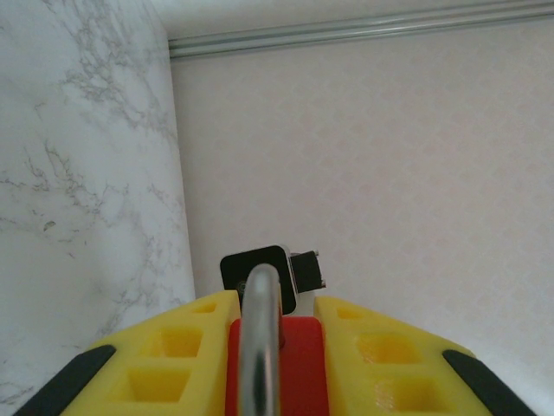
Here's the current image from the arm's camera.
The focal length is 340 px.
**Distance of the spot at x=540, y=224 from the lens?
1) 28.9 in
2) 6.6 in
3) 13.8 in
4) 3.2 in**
1)

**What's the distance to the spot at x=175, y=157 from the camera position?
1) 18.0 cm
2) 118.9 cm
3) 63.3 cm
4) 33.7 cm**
3)

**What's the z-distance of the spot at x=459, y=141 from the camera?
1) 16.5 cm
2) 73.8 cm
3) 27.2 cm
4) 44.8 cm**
2)

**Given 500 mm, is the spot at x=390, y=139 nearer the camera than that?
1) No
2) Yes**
1)

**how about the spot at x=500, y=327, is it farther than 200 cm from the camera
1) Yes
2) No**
2)

